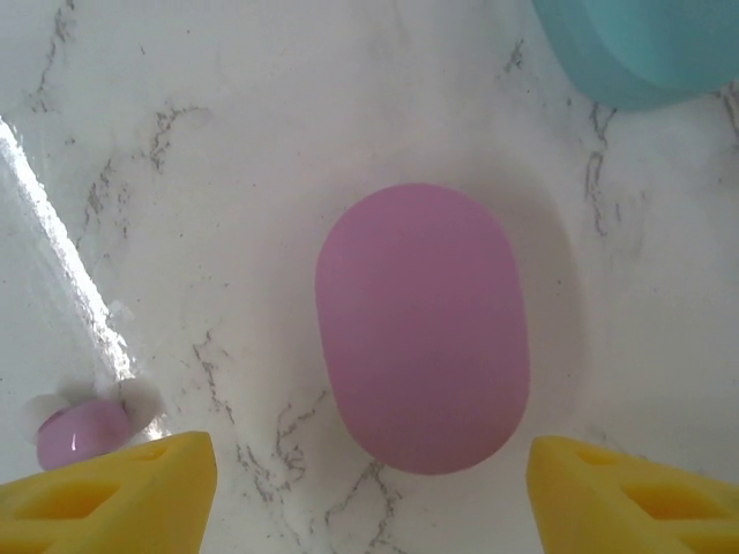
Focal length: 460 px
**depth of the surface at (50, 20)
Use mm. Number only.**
107

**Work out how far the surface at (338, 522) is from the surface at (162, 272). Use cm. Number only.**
8.0

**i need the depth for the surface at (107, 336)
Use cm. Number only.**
11.6

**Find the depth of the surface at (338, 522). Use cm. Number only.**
12.0

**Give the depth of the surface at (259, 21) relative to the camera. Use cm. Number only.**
10.6

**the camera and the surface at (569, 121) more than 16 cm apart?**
No.

